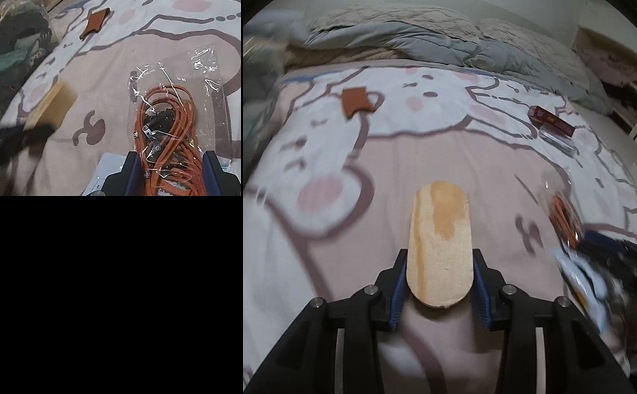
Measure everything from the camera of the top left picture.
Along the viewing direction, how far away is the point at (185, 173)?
approximately 10.2cm
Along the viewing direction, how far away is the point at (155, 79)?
approximately 17.6cm
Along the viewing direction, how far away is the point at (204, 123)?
approximately 12.1cm
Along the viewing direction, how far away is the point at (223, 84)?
approximately 13.3cm
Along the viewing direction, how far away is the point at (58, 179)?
approximately 15.0cm
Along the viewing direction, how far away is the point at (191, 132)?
approximately 12.0cm
